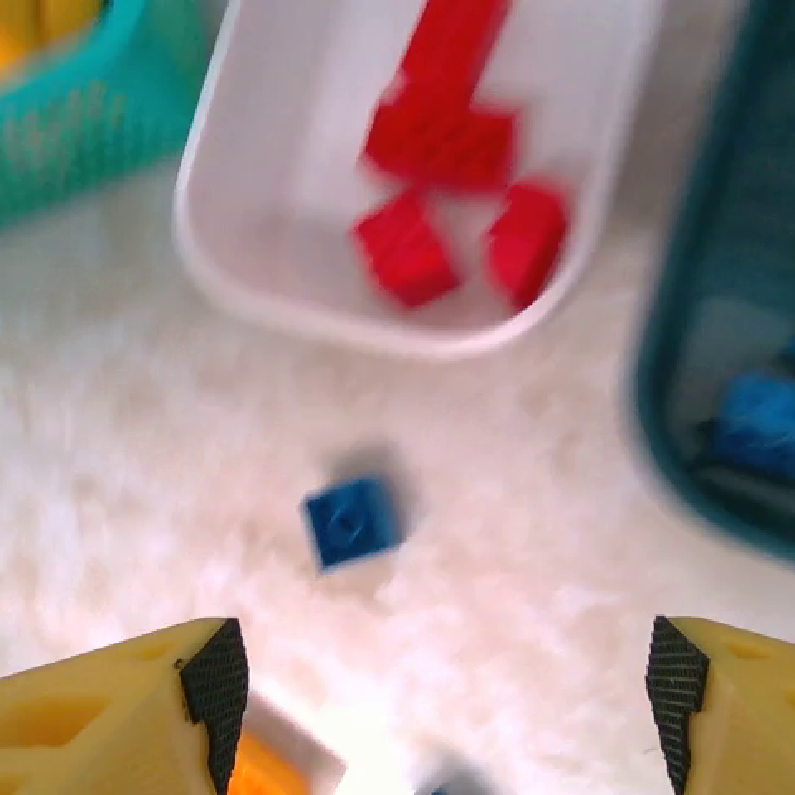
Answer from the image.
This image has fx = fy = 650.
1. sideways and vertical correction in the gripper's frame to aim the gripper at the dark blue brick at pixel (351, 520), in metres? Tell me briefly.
Shift 0.04 m to the left and 0.09 m down.
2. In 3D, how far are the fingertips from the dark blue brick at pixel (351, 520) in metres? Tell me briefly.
It measures 0.18 m.
